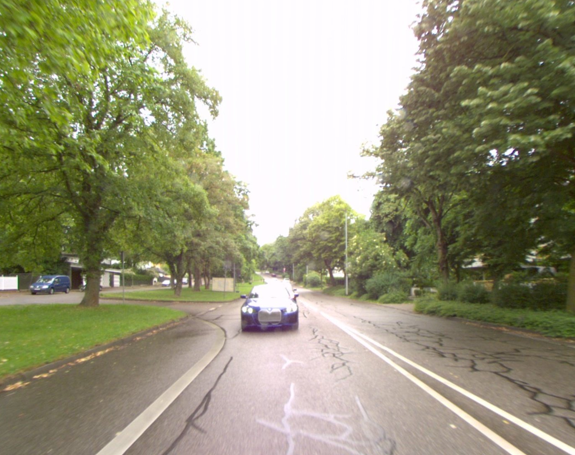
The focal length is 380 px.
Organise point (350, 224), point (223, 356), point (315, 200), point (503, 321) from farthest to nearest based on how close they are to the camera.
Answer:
point (315, 200) > point (350, 224) > point (503, 321) > point (223, 356)

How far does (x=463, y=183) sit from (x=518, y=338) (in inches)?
218

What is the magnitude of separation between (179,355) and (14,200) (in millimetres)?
12876

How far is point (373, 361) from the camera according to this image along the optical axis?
24.2ft

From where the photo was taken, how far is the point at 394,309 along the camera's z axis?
70.6 ft

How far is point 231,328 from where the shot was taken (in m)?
13.3

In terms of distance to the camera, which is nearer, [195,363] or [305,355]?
[195,363]

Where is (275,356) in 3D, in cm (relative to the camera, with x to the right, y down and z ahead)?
(-27, 285, 807)

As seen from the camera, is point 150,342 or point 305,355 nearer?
point 305,355

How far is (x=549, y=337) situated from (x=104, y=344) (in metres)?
12.1

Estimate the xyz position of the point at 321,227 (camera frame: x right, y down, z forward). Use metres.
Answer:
(3.63, 0.17, 42.08)

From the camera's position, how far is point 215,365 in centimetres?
748

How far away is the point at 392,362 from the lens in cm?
727

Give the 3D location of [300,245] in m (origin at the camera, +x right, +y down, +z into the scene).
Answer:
(1.62, 2.57, 52.25)

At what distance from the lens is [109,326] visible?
1252 cm

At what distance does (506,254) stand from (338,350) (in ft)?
38.6

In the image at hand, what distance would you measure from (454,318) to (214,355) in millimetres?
11177

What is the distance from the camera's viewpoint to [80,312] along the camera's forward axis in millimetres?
14922

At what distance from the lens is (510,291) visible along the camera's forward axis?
45.4 feet

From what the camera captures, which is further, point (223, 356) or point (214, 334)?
point (214, 334)

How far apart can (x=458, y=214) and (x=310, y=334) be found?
19.2 metres

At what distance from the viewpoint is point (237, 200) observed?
3241cm

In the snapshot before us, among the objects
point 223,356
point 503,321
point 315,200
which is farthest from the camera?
point 315,200
